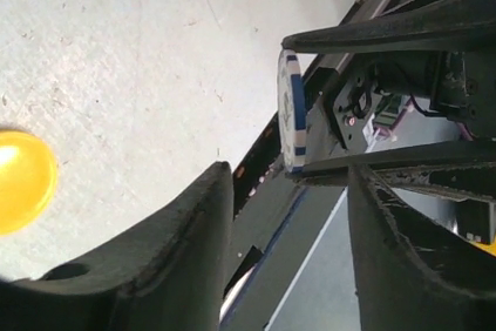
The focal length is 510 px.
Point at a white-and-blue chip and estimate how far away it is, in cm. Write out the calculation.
Position in the image: (292, 113)
Opposite edges: (292, 51), (292, 171)
Apparent size = 171 - 51 = 120 px
Real size: about 3.7 cm
Distance = focal length * real size / apparent size = 510 * 3.7 / 120 = 15.7 cm
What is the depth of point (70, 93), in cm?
25.9
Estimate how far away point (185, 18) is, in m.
0.31
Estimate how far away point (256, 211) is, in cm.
40.8
